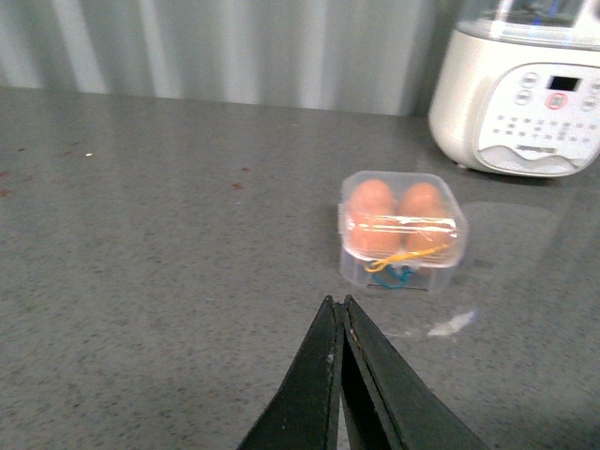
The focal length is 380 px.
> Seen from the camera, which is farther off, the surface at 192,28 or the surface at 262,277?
the surface at 192,28
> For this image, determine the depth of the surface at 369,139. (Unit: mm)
roughly 615 millimeters
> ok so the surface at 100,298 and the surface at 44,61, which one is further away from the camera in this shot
the surface at 44,61
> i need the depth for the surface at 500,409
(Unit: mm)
roughly 234 millimeters
